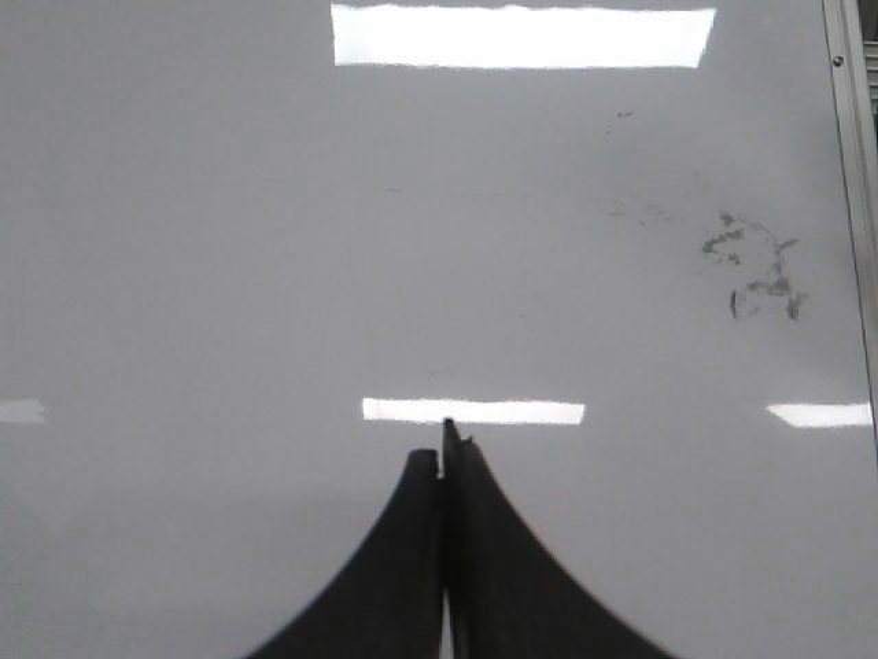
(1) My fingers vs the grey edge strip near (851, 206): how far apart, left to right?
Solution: 21.9 cm to the right or so.
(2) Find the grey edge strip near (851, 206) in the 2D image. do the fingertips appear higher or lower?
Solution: The fingertips are lower in the 2D image.
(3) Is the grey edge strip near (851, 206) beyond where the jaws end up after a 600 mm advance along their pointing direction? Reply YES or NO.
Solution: NO
